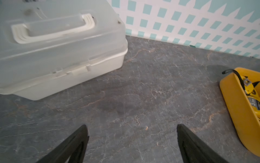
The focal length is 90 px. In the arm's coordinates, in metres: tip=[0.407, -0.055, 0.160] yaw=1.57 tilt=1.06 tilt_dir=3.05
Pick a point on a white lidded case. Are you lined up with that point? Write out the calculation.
White lidded case: pixel (56, 49)
Going straight down, the gripper lands at: (122, 137)
Gap right in the picture ≈ -0.128 m
Gap up in the picture ≈ 0.114 m
Picture right, in the arm's axes = (cos(yaw), sin(yaw)) = (cos(1.57), sin(1.57)) = (0.001, 1.000)
Picture up, in the arm's axes = (-sin(yaw), cos(yaw)) = (-1.000, 0.001)
Move = gap right * picture right + gap up * picture up = -0.128 * (0.001, 1.000) + 0.114 * (-1.000, 0.001) = (-0.114, -0.128) m
Goal = tip + move = (0.407, -0.055) + (-0.114, -0.128) = (0.293, -0.183) m
Length of the move = sqrt((-0.114)^2 + (-0.128)^2) = 0.171 m
Lined up (within 0.02 m)? 0.171 >= 0.02, so no
